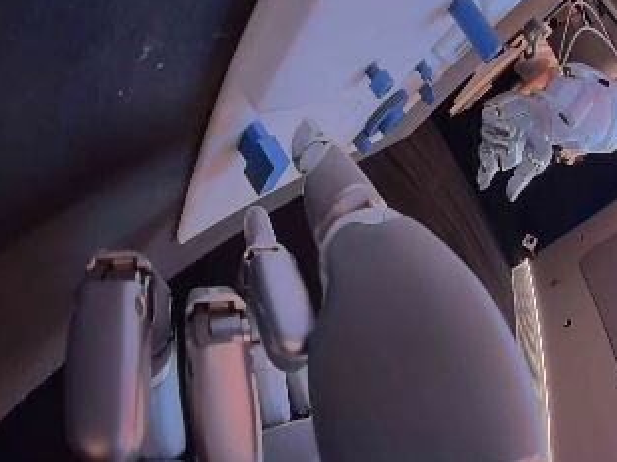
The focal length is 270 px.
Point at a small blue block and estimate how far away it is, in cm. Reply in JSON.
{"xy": [264, 157], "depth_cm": 12.8}
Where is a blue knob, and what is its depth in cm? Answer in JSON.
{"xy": [379, 82], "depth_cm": 13.6}
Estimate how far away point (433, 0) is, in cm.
11.3
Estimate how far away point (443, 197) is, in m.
1.79
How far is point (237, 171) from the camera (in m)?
0.17
